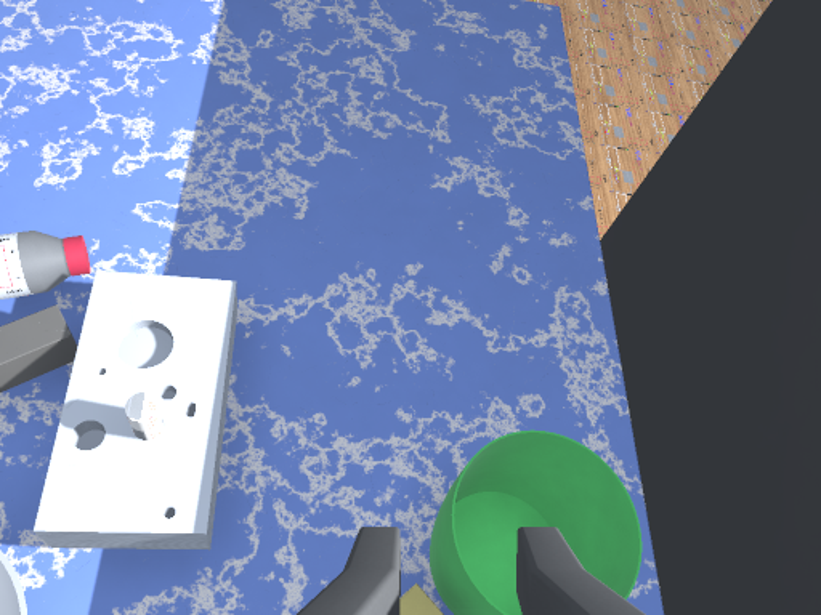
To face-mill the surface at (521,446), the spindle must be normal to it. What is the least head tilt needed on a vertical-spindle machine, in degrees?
approx. 88°
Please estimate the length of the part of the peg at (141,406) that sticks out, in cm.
approx. 3.3 centimeters
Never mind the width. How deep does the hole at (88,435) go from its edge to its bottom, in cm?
approx. 1.8 centimeters
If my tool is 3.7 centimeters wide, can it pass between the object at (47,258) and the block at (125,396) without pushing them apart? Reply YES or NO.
NO
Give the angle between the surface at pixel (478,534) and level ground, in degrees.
approx. 0°
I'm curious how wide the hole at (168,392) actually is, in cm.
approx. 1.1 centimeters
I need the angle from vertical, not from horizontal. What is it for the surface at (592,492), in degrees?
approx. 3°
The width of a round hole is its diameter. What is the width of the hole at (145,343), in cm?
approx. 3.8 centimeters
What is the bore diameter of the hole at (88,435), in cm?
approx. 2.1 centimeters
